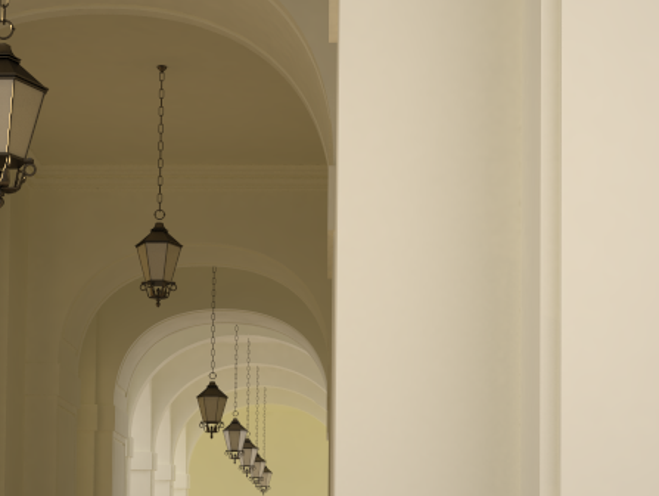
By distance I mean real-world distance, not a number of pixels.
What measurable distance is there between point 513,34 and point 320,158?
1305 cm

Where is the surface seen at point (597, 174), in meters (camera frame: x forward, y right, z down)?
(3.62, 0.72, -0.19)

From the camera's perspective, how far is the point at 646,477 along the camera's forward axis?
3.43 metres

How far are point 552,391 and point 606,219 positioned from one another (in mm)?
485

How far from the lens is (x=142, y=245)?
44.6 ft

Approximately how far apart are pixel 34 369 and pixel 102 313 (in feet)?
15.8

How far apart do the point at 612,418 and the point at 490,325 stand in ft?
1.91

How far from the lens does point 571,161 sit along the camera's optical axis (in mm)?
3630

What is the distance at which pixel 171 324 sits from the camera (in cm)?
2225

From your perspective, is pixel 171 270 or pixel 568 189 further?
pixel 171 270

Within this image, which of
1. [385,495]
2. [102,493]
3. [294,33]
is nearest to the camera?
[385,495]

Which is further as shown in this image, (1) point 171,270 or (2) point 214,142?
(2) point 214,142

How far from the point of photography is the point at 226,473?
4299 cm

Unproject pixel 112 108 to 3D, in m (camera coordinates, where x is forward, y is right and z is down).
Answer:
(15.38, -2.50, -1.57)

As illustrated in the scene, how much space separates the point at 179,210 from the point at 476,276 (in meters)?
13.8

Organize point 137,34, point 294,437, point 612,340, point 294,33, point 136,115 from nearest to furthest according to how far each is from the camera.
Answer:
point 612,340
point 294,33
point 137,34
point 136,115
point 294,437

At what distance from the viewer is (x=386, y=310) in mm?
3937

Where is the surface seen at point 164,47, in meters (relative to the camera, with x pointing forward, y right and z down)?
(13.69, -1.68, -1.98)

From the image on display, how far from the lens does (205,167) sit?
17410 millimetres

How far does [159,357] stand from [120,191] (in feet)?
32.1

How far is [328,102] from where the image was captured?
8.86m

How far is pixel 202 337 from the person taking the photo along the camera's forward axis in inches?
1061

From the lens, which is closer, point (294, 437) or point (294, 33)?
point (294, 33)
